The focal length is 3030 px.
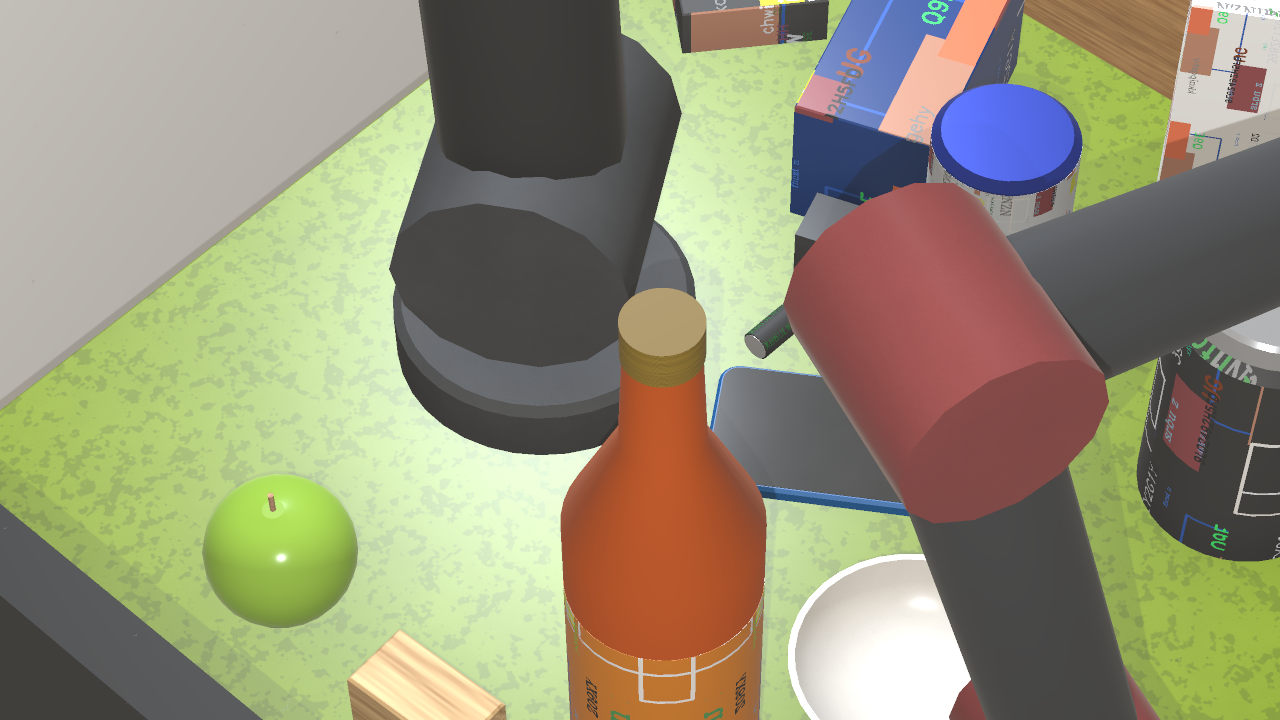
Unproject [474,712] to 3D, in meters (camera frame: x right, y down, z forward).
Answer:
(-0.068, 0.144, 1.235)

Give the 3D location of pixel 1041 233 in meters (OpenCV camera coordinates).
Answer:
(0.111, -0.035, 0.839)

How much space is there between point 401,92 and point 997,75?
407mm

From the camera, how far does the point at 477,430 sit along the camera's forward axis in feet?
4.452

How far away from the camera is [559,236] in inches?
49.47

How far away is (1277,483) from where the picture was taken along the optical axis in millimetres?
1273

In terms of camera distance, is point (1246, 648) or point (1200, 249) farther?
point (1246, 648)

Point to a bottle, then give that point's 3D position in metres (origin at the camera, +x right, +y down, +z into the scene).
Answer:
(663, 542), at (0.008, 0.065, 1.077)

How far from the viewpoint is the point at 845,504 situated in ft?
4.399

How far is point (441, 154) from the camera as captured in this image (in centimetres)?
128.7

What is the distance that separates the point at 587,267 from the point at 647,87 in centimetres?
9.8

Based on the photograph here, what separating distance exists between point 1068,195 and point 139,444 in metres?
0.431

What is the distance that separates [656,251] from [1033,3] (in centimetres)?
118.3

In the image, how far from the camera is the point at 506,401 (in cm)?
134.0

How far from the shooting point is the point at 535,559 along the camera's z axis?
4.361 feet

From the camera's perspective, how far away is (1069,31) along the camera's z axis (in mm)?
2485

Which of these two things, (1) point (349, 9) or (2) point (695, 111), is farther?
(1) point (349, 9)

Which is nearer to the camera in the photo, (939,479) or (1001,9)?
(939,479)
